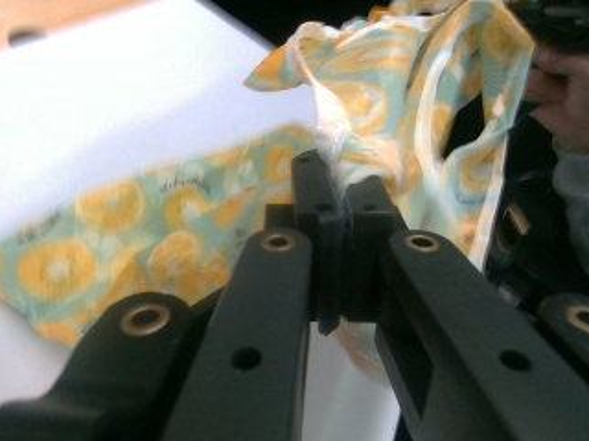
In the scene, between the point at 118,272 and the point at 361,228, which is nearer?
the point at 361,228

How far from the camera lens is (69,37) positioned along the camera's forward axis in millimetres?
452

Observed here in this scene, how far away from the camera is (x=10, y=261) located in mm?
274

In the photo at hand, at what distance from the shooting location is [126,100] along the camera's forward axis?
422 millimetres

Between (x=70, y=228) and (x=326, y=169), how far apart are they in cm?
24.7

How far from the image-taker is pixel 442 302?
2.51 inches

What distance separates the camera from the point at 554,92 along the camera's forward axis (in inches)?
13.40

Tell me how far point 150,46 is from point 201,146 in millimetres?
179

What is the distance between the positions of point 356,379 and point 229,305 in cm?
30.3

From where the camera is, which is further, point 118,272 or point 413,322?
point 118,272

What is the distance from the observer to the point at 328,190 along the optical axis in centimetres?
9.9

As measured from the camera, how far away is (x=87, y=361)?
56mm

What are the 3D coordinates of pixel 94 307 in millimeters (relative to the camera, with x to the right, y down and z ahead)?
(-135, 59, 270)

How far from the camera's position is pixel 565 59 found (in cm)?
30.9

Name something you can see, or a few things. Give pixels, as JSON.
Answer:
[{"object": "fabric", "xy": [186, 228]}]

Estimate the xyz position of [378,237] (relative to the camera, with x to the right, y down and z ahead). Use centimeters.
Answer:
(1.9, 0.4, 8.9)

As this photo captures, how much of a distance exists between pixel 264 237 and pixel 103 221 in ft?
0.821

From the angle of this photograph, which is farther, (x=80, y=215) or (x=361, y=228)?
(x=80, y=215)
